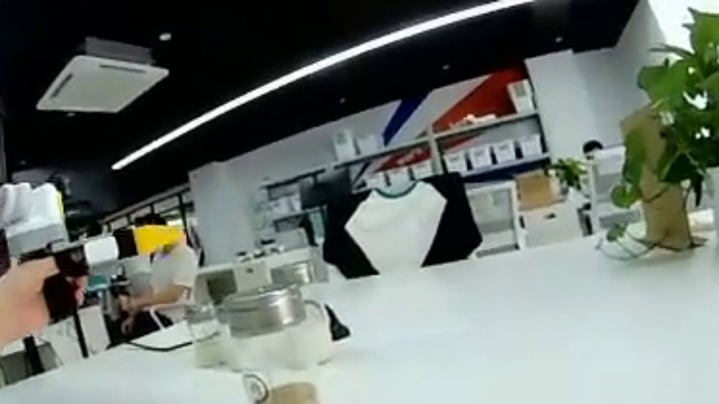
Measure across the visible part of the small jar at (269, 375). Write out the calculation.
True size: about 5.0 cm
Endpoints: (243, 381), (314, 367)
Size in the image = sqrt((314 - 243)^2 + (381 - 367)^2) = 72 px
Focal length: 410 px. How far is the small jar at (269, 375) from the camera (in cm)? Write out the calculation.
Distance = focal length * true size / size in the image = 410 * 5.0 / 72 = 28.5 cm
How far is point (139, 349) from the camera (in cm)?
76.6
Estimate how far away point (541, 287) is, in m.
0.56
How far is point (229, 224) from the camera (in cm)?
579.3
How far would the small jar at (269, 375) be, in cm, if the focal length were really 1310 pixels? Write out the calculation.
Distance = focal length * true size / size in the image = 1310 * 5.0 / 72 = 91.0 cm
